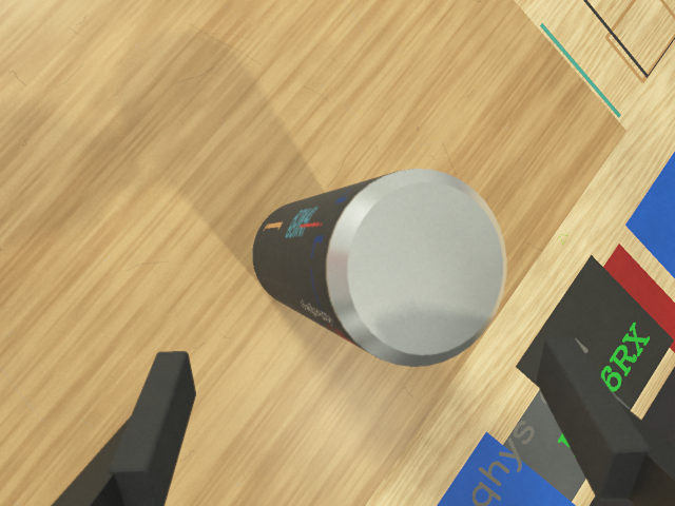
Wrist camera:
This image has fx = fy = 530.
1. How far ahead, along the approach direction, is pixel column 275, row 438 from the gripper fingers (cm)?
7 centimeters.
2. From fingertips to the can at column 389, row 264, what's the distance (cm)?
3 centimeters.
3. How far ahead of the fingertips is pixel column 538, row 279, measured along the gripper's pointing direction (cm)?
15 centimeters.
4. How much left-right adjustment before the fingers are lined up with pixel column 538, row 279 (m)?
Right: 0.11 meters.
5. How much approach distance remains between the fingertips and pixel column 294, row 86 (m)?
0.16 meters.
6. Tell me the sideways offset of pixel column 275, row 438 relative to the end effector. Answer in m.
Left: 0.04 meters.
